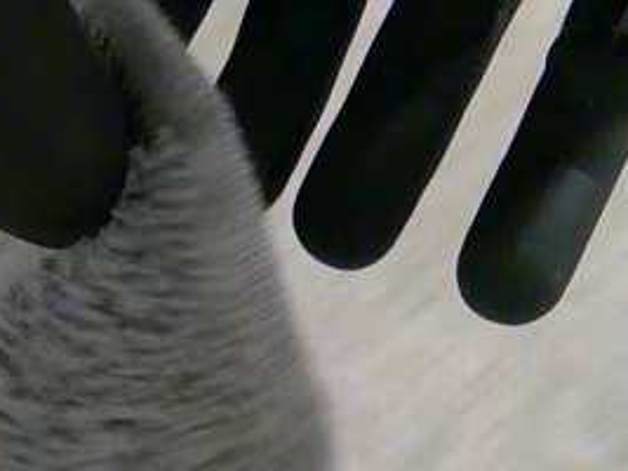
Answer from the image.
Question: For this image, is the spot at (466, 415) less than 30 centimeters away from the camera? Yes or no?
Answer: No.

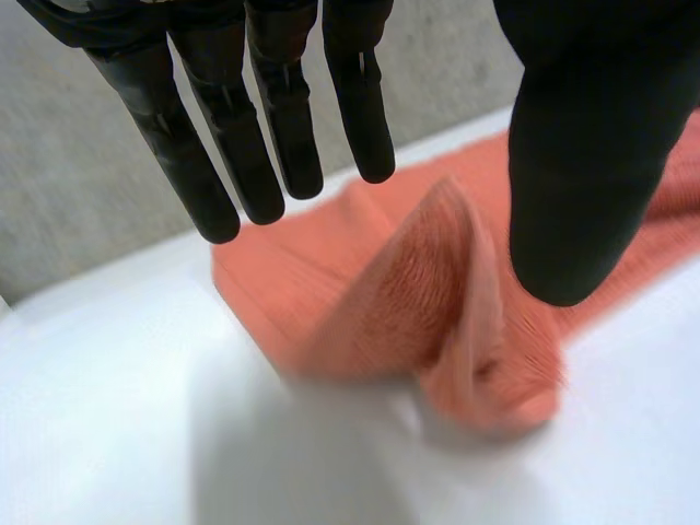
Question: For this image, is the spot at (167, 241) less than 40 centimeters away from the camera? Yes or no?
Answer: No.

